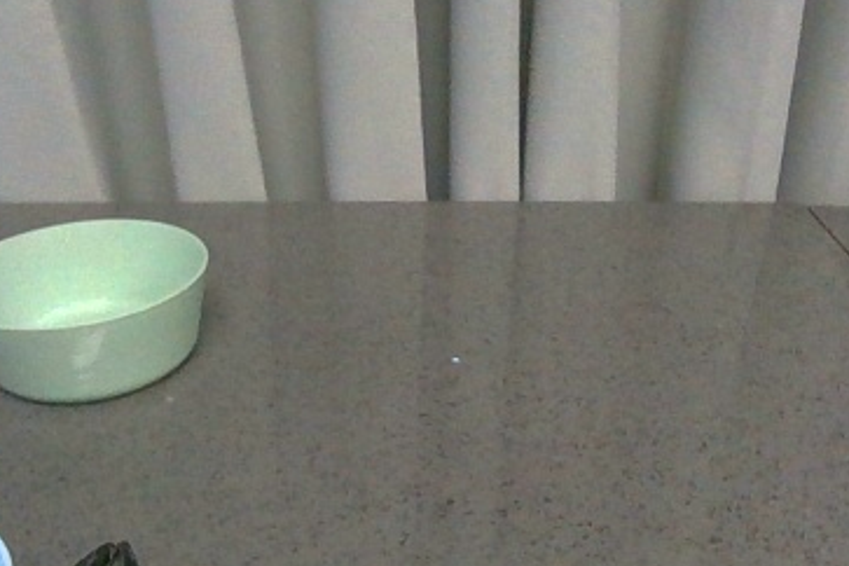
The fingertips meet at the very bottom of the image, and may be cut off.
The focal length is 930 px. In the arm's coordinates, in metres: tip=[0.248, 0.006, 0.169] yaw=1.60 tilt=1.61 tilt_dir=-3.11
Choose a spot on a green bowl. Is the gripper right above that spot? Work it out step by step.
Green bowl: at (90, 330)
Spot straight below the gripper: below the picture
Error right in the picture ≈ -0.147 m
Error up in the picture ≈ 0.266 m
Picture right, in the arm's axes = (cos(yaw), sin(yaw)) = (cos(1.60), sin(1.60)) = (-0.029, 1.000)
Picture up, in the arm's axes = (-sin(yaw), cos(yaw)) = (-1.000, -0.029)
Move = error right × picture right + error up × picture up = -0.147 × (-0.029, 1.000) + 0.266 × (-1.000, -0.029) = (-0.262, -0.155) m
New position = tip + move = (0.248, 0.006) + (-0.262, -0.155) = (-0.014, -0.149) m
Distance to move = √((-0.262)² + (-0.155)²) = 0.304 m
Lined up (within 0.02 m)? 0.304 ≥ 0.02, so no
